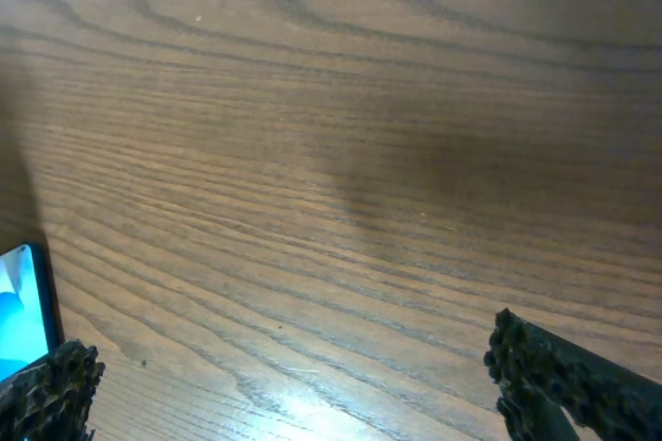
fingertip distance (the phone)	250 mm
